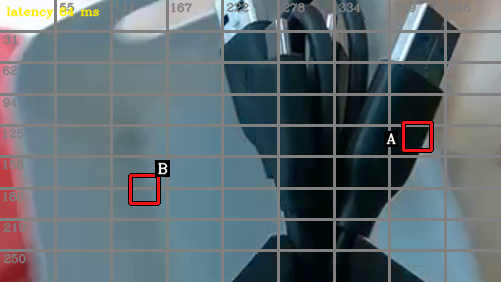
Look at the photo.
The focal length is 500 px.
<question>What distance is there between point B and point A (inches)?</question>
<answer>6.5 inches</answer>
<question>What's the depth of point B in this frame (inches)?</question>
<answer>9.4 inches</answer>
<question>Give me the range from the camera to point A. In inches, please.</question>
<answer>3.8 inches</answer>
